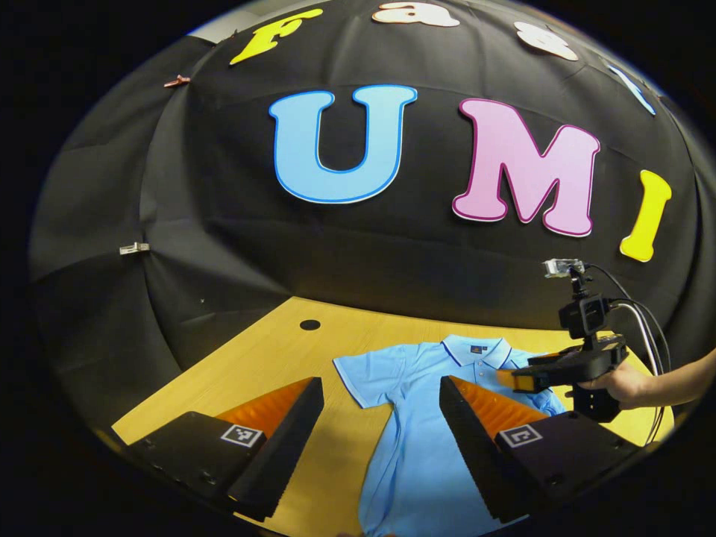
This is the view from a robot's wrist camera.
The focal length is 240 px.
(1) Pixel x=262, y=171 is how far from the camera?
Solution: About 505 mm from the camera.
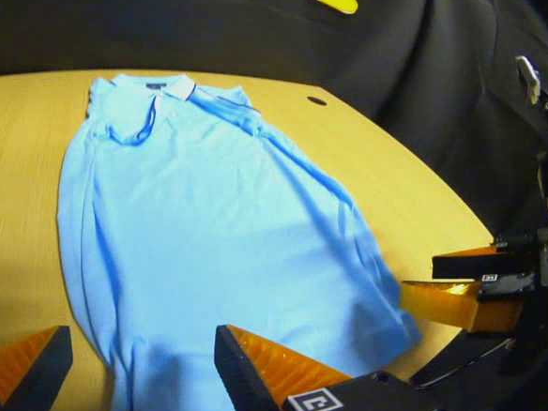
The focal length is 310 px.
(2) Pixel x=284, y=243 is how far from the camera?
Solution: About 293 mm from the camera.
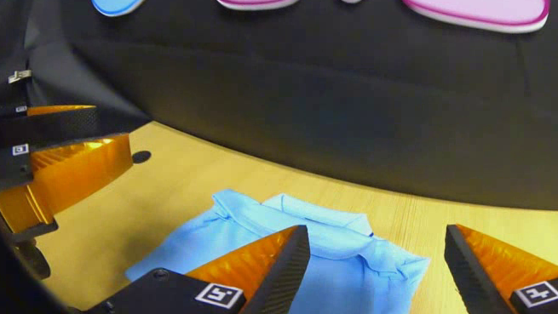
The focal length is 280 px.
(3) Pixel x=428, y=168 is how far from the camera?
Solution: About 336 mm from the camera.
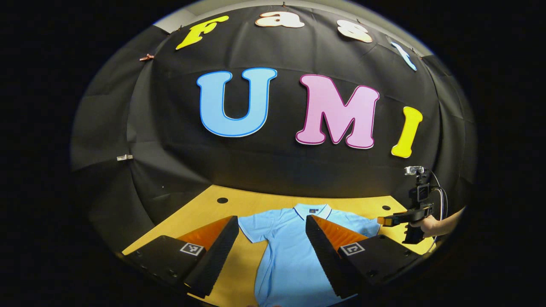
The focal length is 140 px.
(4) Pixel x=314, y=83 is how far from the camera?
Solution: About 429 mm from the camera.
